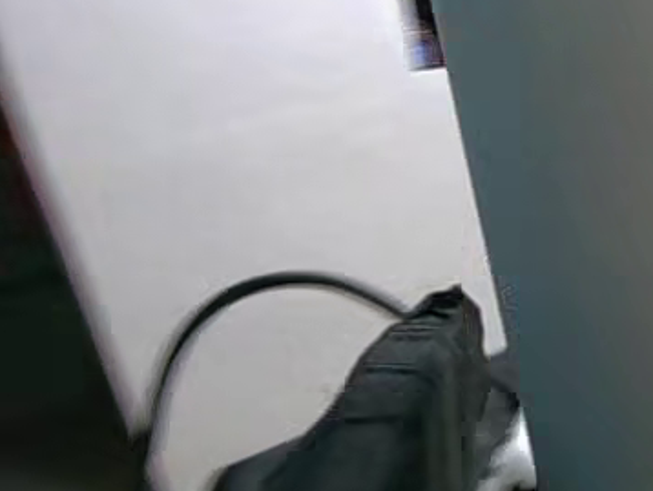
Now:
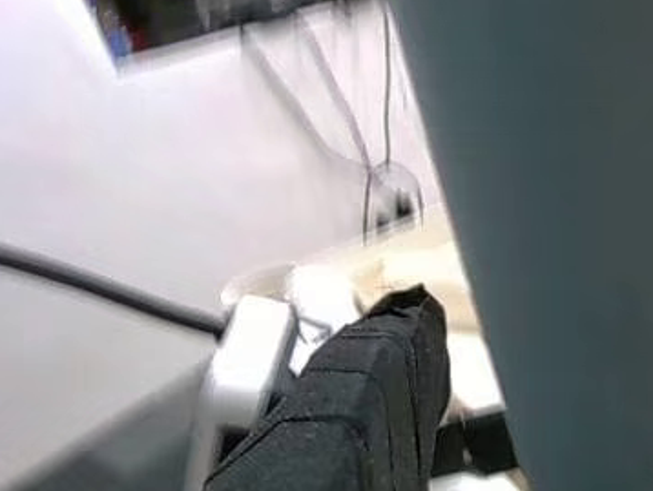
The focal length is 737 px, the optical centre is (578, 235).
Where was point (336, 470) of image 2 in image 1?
on the gripper
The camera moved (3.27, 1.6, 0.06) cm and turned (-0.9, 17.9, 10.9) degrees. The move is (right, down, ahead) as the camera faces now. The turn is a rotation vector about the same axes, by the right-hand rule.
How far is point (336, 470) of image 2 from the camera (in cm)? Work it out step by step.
Match in image 1: it moves with the camera, so can't triangulate
Estimated depth ≈ 6.6 cm
